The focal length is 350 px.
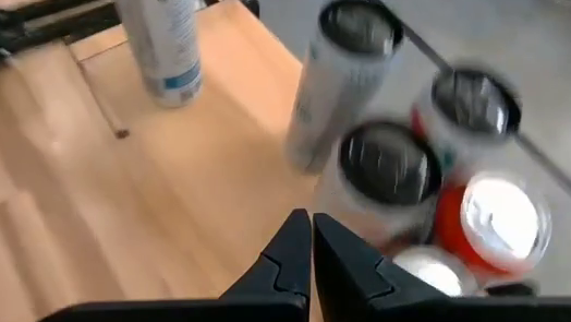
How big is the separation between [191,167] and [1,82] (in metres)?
0.40

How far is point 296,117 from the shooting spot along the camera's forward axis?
287 mm

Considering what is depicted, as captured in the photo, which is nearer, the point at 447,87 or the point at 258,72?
the point at 447,87

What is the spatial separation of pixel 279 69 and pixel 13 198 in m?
0.37

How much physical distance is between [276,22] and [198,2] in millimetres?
1490

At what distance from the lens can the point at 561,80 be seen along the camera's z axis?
74.58 inches

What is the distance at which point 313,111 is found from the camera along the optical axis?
263 millimetres

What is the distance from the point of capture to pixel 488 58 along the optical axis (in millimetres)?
1903

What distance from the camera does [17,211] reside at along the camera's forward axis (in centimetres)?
43.3

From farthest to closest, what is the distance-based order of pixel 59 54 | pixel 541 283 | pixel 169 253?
pixel 541 283, pixel 59 54, pixel 169 253

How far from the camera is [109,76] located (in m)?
0.36

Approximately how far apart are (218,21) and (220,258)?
0.938ft

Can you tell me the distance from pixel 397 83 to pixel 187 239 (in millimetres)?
1530

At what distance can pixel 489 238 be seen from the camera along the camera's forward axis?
0.20m

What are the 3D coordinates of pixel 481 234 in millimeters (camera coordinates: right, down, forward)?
(111, 41, 198)

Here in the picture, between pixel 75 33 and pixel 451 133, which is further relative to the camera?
pixel 75 33

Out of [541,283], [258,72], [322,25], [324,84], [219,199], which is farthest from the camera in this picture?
[541,283]

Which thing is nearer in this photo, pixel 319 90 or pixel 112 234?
pixel 319 90

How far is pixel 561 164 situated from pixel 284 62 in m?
1.78

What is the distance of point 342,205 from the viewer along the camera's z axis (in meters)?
0.18

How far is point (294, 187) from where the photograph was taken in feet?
1.09

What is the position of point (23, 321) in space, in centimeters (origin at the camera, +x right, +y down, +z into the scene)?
(-28.6, 17.5, 38.0)

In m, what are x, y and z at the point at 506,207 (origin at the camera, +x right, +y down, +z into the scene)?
(0.132, 0.028, 0.210)
